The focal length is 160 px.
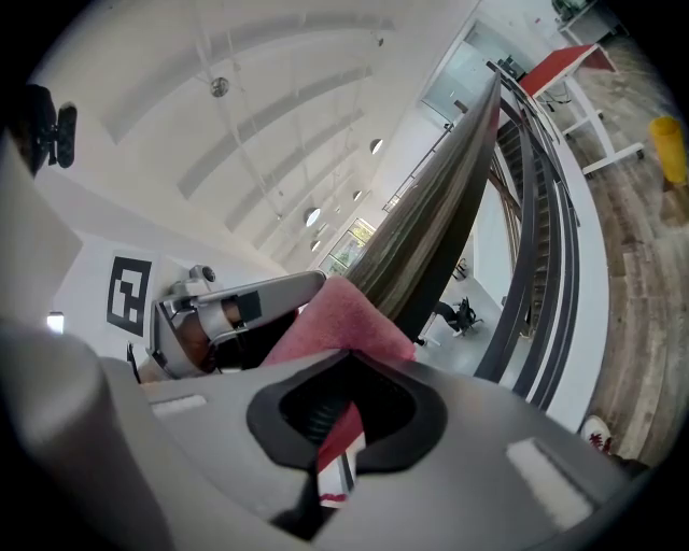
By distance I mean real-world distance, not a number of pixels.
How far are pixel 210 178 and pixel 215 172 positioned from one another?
118 mm

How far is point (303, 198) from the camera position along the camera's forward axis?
171.75 inches

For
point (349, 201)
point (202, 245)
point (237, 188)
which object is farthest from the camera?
point (349, 201)

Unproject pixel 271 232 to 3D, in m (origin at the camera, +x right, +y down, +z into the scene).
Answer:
(-2.223, -1.131, 4.258)

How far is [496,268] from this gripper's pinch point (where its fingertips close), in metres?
2.664

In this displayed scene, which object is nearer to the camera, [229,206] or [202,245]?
[202,245]

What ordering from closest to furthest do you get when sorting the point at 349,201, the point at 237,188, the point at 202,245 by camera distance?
the point at 202,245
the point at 237,188
the point at 349,201

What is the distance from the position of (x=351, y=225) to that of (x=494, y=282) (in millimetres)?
5213

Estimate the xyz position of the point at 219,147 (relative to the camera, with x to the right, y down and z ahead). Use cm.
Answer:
(-190.0, -180.8, 161.3)

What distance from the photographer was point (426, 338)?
144.89 inches

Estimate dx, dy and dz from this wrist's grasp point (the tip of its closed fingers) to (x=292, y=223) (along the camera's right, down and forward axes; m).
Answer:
(-1.794, -1.589, 4.638)

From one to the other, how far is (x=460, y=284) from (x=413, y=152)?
4.188m

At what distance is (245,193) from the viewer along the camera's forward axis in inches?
104.72

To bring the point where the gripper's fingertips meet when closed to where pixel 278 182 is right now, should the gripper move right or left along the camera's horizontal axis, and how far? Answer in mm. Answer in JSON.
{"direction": "left", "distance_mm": 1603}

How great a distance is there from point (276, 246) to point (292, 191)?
6.352 ft

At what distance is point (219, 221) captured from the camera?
2491mm

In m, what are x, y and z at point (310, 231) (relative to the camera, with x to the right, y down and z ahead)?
(-1.451, -1.490, 5.696)

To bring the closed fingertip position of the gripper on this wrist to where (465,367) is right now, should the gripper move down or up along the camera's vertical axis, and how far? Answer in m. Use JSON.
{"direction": "down", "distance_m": 1.844}

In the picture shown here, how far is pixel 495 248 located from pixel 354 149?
490.9cm

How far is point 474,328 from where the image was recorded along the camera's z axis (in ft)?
9.711

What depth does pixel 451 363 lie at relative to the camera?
2.913 meters

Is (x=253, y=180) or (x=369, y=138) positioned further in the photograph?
(x=369, y=138)

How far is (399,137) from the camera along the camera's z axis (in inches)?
154.74

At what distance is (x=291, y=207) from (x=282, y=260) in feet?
7.056

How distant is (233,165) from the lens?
6.646 feet

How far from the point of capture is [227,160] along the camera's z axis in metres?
1.888

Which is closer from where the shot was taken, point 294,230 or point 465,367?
point 465,367
